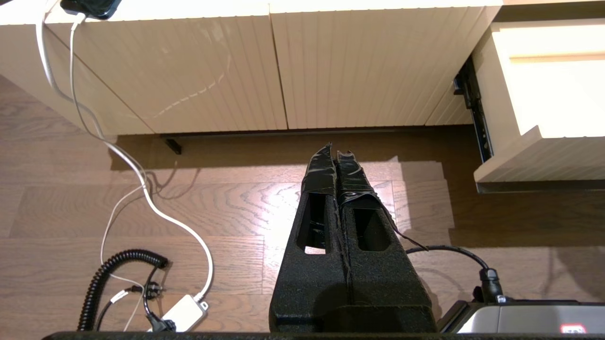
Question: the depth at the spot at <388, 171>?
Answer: The camera is 80.4 cm from the spot at <388, 171>.

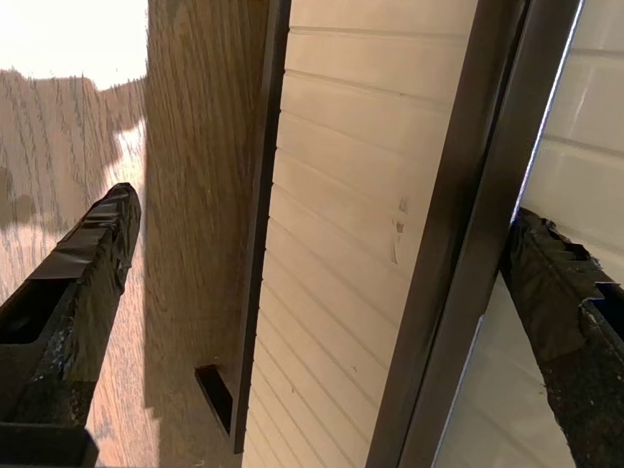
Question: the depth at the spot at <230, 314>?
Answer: The camera is 43.4 cm from the spot at <230, 314>.

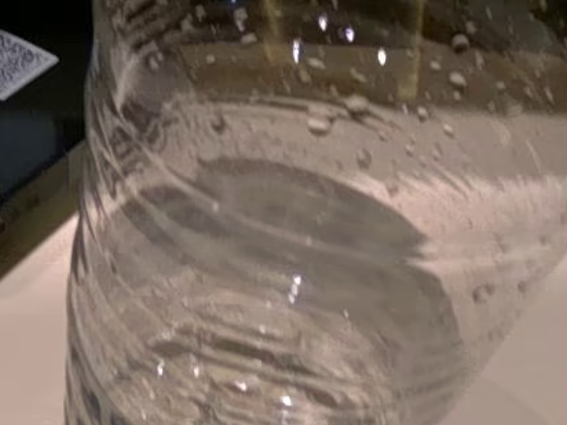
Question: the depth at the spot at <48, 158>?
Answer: The camera is 24.2 cm from the spot at <48, 158>.

